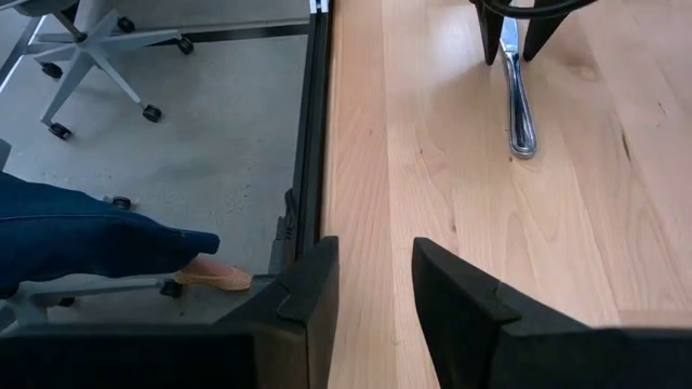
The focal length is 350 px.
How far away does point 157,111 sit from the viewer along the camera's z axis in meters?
1.46

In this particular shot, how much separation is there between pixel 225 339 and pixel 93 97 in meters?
1.94

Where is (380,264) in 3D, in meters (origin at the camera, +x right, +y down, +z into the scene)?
(0.025, 0.051, 0.248)

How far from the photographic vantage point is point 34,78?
1665 millimetres

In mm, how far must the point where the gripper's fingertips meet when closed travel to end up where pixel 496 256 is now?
165

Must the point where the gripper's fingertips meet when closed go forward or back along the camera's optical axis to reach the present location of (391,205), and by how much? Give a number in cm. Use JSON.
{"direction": "forward", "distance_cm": 15.8}

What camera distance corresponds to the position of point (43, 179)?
1.39 metres

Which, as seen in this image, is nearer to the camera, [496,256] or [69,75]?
[496,256]

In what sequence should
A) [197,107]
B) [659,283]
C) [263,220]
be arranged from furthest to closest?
[197,107], [263,220], [659,283]

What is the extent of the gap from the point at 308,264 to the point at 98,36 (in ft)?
6.07

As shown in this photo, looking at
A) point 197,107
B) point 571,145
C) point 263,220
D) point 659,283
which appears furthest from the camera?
point 197,107

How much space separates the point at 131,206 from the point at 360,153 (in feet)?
4.18

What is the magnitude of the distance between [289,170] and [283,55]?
59.6 cm

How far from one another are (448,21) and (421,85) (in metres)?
0.09

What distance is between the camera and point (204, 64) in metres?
1.58

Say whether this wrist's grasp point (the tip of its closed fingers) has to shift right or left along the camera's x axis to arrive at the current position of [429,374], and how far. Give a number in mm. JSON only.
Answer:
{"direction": "right", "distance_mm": 42}

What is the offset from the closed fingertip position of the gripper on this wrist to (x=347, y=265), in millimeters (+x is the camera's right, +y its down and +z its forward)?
(-8, 33, 141)

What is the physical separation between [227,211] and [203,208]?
0.301 ft

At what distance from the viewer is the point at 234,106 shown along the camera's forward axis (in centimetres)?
144.9

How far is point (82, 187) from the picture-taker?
1.35 meters

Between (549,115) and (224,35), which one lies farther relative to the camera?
(224,35)

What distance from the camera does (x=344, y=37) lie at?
36.1 cm

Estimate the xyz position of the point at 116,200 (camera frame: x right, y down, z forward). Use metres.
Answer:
(-0.834, 0.029, 1.273)

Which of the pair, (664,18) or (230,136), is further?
(230,136)

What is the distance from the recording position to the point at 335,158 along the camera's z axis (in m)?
0.29

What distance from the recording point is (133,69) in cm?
161.9

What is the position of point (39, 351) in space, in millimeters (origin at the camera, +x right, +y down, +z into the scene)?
(-29, 15, 33)
